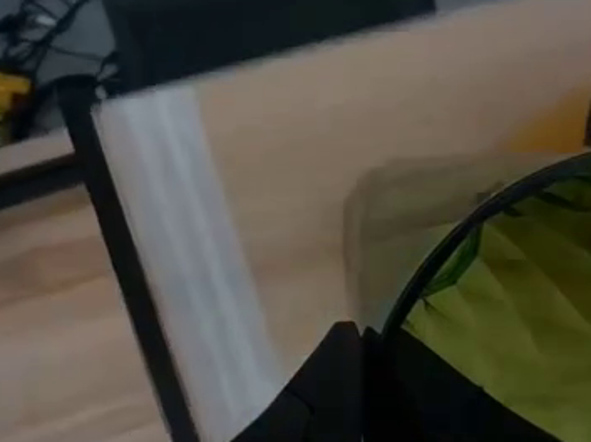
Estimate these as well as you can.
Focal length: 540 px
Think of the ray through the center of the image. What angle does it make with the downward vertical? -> Around 7°
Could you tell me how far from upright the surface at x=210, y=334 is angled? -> Around 90°
